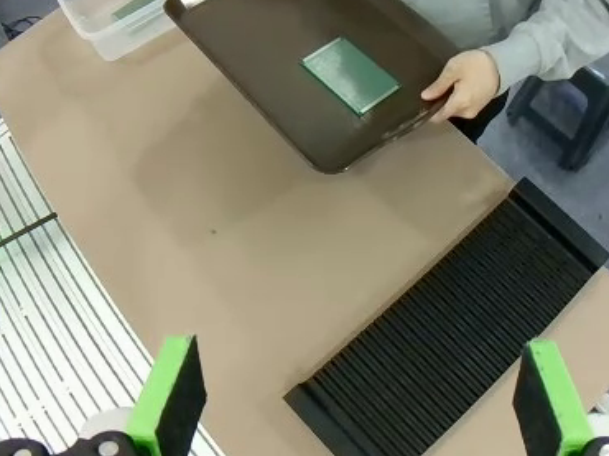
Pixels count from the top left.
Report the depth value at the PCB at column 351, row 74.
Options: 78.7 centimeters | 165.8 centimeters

78.7 centimeters

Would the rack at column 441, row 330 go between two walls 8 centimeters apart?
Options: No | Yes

No

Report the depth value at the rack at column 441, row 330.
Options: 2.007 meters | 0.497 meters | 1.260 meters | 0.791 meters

0.791 meters

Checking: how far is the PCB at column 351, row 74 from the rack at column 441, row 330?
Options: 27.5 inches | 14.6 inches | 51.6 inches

14.6 inches

